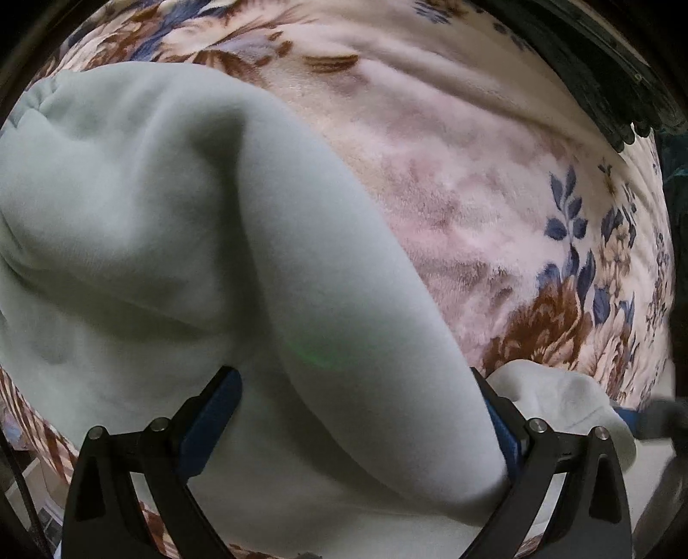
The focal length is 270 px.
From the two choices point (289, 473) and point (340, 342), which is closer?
point (340, 342)

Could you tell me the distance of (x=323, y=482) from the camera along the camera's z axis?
93mm

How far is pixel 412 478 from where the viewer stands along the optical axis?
65 mm

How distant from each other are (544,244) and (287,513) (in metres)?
0.182

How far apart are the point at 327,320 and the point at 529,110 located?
15.4 centimetres

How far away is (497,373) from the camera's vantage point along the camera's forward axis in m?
0.108

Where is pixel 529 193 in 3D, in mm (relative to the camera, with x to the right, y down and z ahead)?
(90, -48, 101)

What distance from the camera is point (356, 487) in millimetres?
91

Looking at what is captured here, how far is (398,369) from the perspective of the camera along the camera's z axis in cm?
6.9

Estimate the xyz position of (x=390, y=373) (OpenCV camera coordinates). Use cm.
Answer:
(1.2, 2.3, 6.9)

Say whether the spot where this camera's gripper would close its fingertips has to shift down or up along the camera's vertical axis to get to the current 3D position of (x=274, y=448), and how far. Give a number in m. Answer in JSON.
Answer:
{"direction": "down", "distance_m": 0.034}

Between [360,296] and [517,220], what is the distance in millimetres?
89

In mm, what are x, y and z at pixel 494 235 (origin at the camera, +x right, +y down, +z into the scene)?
(64, -24, 100)

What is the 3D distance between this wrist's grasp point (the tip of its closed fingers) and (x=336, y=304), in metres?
0.066

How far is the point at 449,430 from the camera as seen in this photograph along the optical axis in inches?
2.57

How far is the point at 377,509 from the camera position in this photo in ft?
0.287

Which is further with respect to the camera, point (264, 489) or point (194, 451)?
point (264, 489)

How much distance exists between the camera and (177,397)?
0.323 ft

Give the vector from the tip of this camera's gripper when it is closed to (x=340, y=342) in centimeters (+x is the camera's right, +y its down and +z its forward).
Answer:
(-0.1, -2.0, -5.9)

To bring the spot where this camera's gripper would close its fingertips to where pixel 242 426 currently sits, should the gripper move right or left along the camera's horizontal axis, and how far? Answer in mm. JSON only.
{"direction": "left", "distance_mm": 46}

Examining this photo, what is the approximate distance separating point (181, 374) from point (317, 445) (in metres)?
0.069

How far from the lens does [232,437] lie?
0.097 metres

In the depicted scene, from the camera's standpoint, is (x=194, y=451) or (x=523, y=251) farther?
(x=523, y=251)
